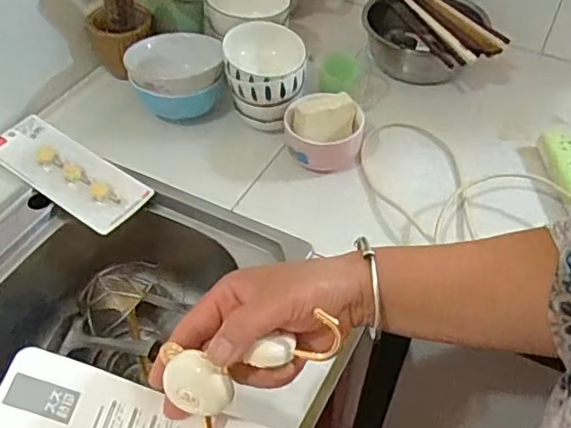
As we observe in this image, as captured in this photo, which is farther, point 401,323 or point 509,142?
point 509,142

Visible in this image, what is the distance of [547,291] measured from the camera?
374 millimetres

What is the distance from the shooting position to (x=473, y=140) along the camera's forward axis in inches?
34.84

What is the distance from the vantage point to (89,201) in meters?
0.794

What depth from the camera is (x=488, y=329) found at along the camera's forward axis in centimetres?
39.0

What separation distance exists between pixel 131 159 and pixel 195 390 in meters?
0.563

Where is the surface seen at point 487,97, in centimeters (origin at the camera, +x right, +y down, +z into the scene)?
(32.1, -18.5, 95.2)

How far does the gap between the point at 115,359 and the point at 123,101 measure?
39.9 centimetres

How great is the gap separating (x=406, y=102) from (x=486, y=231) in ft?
0.829

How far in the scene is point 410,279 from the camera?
389mm

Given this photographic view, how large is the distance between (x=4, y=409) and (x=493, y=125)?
0.779 metres

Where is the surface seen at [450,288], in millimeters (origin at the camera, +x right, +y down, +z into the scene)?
(107, 48, 386)

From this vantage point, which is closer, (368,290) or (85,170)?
(368,290)

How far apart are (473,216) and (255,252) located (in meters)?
0.296

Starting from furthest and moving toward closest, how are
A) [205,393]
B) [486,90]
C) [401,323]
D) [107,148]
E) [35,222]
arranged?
[486,90], [107,148], [35,222], [401,323], [205,393]

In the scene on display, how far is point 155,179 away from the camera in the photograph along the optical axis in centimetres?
81.8

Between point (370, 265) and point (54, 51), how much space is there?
2.339 feet

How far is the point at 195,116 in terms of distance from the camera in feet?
2.951

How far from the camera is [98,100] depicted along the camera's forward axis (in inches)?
36.75

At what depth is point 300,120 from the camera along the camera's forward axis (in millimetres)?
816

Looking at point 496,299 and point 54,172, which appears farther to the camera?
point 54,172

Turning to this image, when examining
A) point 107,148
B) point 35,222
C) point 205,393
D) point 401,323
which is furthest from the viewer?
point 107,148

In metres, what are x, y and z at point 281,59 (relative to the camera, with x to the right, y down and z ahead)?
(-0.006, -0.218, 0.843)
